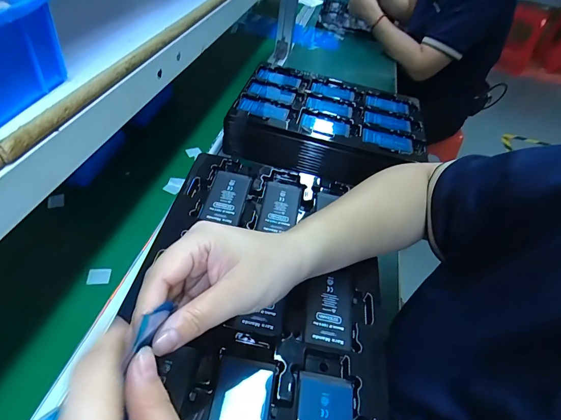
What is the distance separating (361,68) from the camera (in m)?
1.01

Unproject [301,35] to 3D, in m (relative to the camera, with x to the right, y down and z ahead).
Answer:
(0.063, -0.519, 1.021)

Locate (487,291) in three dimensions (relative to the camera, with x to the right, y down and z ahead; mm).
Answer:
(144, 57, 239)

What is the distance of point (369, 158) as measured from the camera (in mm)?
546

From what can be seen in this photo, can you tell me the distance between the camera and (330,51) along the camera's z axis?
39.58 inches

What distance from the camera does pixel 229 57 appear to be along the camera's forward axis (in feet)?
3.36

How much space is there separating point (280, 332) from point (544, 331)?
0.19m

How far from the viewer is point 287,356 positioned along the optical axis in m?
0.28

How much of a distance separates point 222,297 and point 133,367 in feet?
0.20

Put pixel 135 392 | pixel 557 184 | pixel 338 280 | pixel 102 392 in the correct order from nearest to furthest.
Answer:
pixel 102 392 < pixel 135 392 < pixel 557 184 < pixel 338 280

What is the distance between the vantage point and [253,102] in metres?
0.60

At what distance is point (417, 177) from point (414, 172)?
11 millimetres

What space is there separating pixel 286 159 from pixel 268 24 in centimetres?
67.8

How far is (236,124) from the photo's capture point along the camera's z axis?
0.55 m

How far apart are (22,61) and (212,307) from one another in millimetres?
201

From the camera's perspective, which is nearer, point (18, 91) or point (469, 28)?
point (18, 91)

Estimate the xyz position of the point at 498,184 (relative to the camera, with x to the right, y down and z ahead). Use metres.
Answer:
(0.160, -0.018, 0.253)

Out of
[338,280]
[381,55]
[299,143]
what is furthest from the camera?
[381,55]

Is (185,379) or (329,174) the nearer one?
(185,379)

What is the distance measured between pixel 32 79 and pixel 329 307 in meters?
0.29

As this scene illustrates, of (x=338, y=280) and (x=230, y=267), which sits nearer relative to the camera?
(x=230, y=267)

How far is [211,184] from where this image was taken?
41.2 cm

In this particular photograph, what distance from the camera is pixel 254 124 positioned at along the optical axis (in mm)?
552
